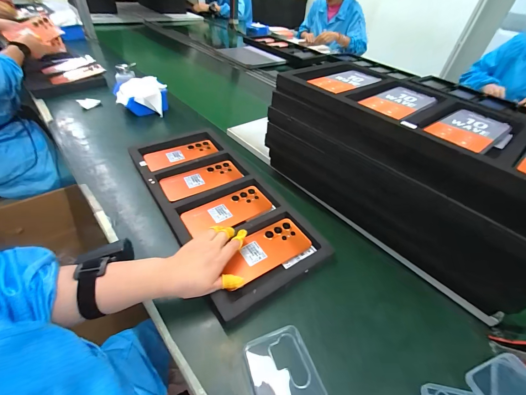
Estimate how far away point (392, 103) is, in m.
0.441
